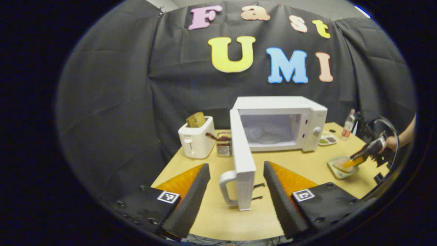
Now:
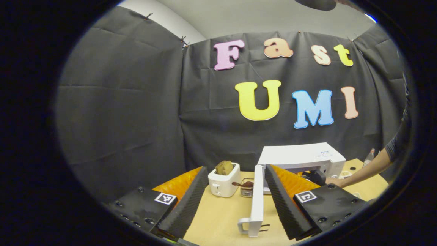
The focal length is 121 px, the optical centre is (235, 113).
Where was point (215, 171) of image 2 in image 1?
[186, 125]
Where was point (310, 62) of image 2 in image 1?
[286, 27]
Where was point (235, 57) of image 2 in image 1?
[211, 18]
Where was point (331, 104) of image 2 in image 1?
[305, 65]
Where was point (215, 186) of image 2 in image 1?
[187, 143]
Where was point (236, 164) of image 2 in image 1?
[209, 117]
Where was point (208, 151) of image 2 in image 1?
[179, 108]
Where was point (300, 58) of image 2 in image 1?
[276, 23]
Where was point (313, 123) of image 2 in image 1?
[287, 79]
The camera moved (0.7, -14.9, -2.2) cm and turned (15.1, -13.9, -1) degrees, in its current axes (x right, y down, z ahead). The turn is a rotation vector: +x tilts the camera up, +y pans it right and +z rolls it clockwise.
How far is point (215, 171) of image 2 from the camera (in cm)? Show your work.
Match in image 1: (186, 125)
Lens distortion: too large to triangulate
Estimated depth ≈ 57.8 cm
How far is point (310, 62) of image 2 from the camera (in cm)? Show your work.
Match in image 1: (286, 27)
Lens distortion: too large to triangulate
Estimated depth ≈ 78.7 cm
